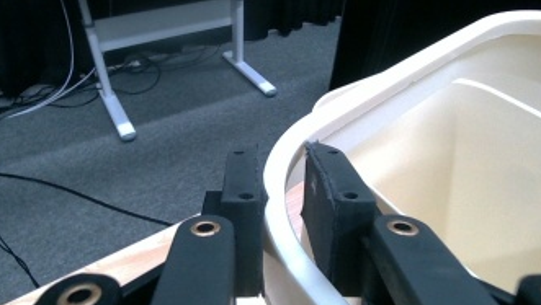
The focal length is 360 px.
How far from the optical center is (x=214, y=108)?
172.4 centimetres

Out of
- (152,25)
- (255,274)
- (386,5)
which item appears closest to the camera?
(255,274)

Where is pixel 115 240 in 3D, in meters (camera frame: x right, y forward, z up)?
(-0.521, 1.152, -0.296)

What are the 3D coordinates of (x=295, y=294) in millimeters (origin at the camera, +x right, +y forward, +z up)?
(5, 76, -30)

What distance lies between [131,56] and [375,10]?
133.4 cm

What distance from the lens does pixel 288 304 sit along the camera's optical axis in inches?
3.11

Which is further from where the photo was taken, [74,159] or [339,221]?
[74,159]

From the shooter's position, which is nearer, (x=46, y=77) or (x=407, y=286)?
(x=407, y=286)

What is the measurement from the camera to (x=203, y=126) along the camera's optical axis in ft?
5.293

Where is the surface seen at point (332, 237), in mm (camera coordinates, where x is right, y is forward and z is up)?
(13, 75, -18)

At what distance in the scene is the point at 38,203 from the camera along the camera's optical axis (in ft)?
4.044

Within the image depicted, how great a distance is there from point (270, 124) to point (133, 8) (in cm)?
92.1

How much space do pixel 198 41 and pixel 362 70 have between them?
3.477ft

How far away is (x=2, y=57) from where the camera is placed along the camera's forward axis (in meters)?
1.555

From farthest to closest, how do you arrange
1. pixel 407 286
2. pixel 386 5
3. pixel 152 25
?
1. pixel 152 25
2. pixel 386 5
3. pixel 407 286

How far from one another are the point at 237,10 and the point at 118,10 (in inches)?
23.51

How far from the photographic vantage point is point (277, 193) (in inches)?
3.67

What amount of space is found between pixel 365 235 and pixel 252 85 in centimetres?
185.7

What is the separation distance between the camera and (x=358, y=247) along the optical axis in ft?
0.250

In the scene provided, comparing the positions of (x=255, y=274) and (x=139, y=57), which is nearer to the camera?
(x=255, y=274)

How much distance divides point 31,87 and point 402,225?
6.853 feet

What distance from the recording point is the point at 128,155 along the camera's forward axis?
1.439 metres

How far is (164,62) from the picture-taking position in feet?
6.573
